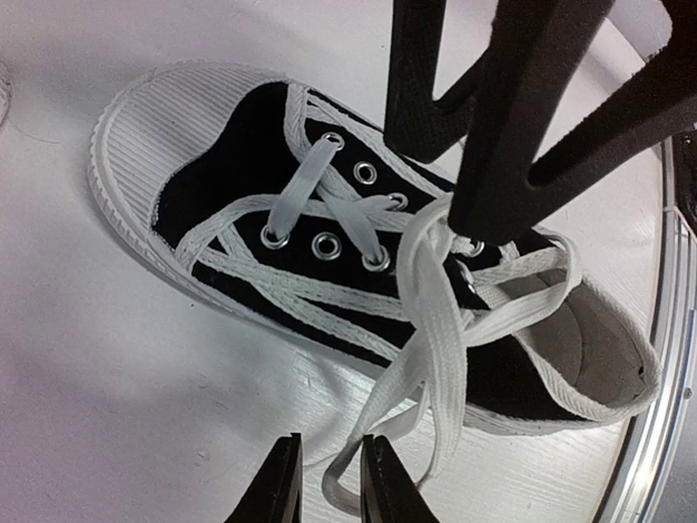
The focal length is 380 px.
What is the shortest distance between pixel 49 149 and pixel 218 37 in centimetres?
10.2

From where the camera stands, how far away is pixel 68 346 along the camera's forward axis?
0.398 ft

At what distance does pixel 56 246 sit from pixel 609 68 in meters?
0.497

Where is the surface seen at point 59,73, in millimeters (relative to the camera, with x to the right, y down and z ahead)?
(-142, -93, 133)

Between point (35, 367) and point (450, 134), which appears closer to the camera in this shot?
point (450, 134)

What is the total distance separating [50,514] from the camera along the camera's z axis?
10.2 centimetres

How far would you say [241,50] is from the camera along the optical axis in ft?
0.553

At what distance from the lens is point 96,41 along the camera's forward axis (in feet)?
0.465

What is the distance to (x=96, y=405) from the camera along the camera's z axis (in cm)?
12.2

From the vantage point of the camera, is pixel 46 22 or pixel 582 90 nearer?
pixel 46 22

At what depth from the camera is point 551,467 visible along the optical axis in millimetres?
194

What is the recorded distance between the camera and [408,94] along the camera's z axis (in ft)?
0.257

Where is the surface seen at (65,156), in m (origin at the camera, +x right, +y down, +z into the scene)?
(-0.125, -0.046, 0.131)

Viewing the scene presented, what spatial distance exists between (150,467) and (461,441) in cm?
14.7

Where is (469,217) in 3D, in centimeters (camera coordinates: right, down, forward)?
(2.1, -0.8, 6.3)

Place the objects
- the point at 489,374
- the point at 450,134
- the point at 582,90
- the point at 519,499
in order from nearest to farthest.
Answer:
1. the point at 450,134
2. the point at 489,374
3. the point at 519,499
4. the point at 582,90

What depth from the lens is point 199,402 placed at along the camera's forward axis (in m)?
0.137

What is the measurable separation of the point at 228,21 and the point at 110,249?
0.438 ft

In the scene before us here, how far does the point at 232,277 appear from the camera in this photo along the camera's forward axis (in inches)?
4.27

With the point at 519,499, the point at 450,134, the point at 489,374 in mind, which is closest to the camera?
the point at 450,134

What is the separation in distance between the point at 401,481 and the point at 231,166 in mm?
103

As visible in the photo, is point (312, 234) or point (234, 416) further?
point (234, 416)

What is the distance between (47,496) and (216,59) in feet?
0.722
